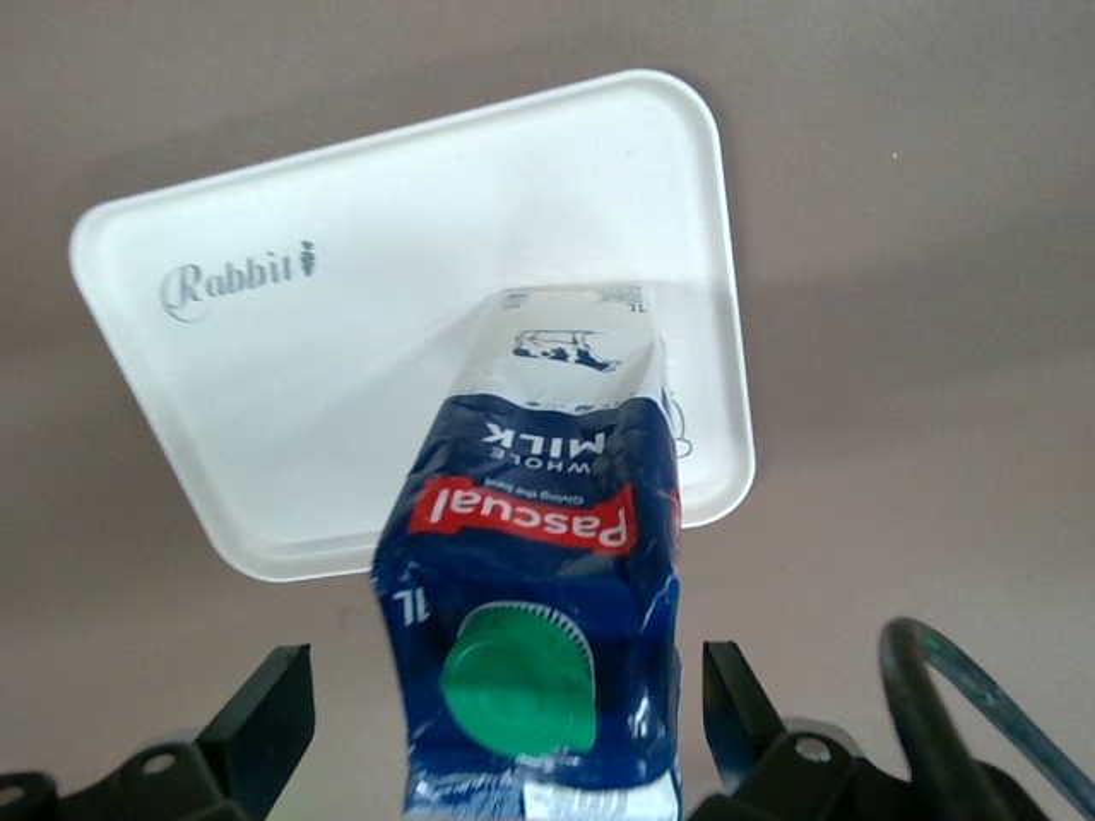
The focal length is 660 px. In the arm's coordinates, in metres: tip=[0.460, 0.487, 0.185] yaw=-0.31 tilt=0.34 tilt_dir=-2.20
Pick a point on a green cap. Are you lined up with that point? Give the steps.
Green cap: at (519, 666)
Spot straight below the gripper: (508, 654)
Error right in the picture ≈ 0.007 m
Error up in the picture ≈ 0.021 m
Picture right, in the arm's axes = (cos(yaw), sin(yaw)) = (cos(-0.31), sin(-0.31)) = (0.952, -0.305)
Picture up, in the arm's axes = (-sin(yaw), cos(yaw)) = (0.305, 0.952)
Move = error right × picture right + error up × picture up = 0.007 × (0.952, -0.305) + 0.021 × (0.305, 0.952) = (0.013, 0.018) m
New position = tip + move = (0.460, 0.487) + (0.013, 0.018) = (0.473, 0.505) m
Distance to move = √(0.013² + 0.018²) = 0.022 m
Lined up (within 0.02 m)? 0.022 ≥ 0.02, so no
